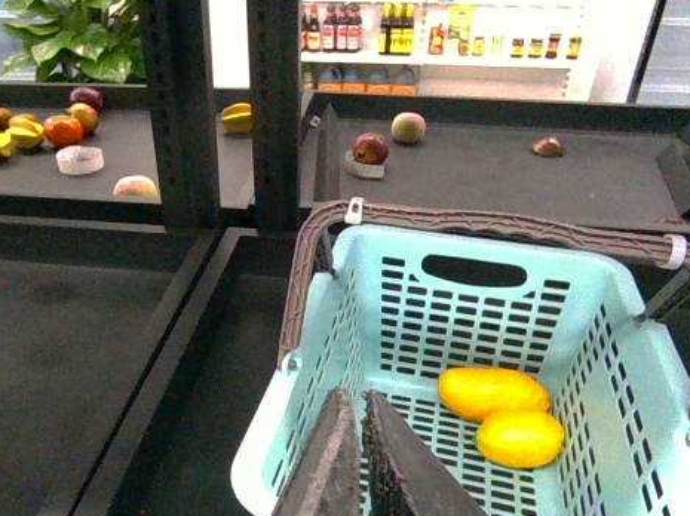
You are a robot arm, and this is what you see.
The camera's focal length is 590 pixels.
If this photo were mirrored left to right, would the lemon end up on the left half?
Yes
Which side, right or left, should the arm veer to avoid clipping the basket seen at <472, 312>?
Left
